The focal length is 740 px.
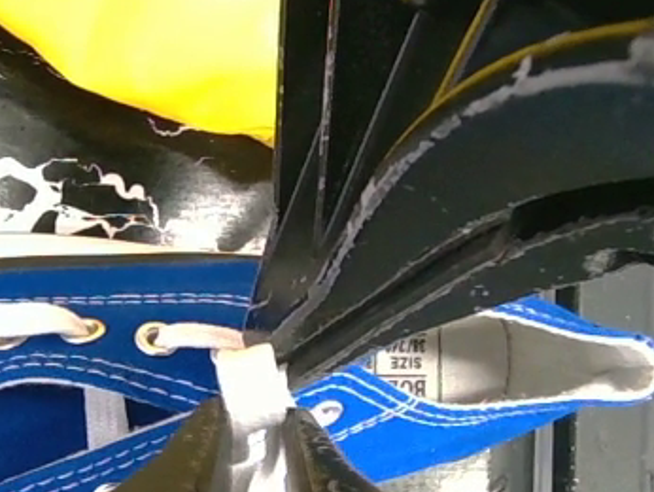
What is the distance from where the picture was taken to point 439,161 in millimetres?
83

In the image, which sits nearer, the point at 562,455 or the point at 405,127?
the point at 405,127

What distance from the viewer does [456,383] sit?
243mm

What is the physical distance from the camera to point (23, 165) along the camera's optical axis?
200 millimetres

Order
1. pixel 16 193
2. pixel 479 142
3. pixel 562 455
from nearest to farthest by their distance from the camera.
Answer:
1. pixel 479 142
2. pixel 16 193
3. pixel 562 455

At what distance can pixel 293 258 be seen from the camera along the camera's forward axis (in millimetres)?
133

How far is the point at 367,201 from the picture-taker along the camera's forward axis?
3.85 inches

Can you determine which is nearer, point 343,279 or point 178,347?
point 343,279

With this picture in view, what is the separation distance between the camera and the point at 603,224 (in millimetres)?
90

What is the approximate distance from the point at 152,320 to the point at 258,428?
4.3cm

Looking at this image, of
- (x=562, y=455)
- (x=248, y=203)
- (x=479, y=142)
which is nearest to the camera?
(x=479, y=142)

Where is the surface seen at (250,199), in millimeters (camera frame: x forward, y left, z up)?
(235, 24, 14)

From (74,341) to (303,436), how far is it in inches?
2.43

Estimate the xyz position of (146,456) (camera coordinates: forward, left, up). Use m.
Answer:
(0.153, 0.039, -0.045)

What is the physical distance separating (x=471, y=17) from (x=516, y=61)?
0.04m

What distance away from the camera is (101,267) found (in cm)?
17.8

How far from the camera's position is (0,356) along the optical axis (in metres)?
0.15

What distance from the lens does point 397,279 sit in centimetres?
11.6

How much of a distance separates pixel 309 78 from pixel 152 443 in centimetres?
8.1

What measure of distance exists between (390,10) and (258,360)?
0.06 meters

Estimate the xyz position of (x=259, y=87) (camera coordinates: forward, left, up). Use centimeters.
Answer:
(20.0, 1.8, 4.1)

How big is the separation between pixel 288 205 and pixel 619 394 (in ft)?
0.38
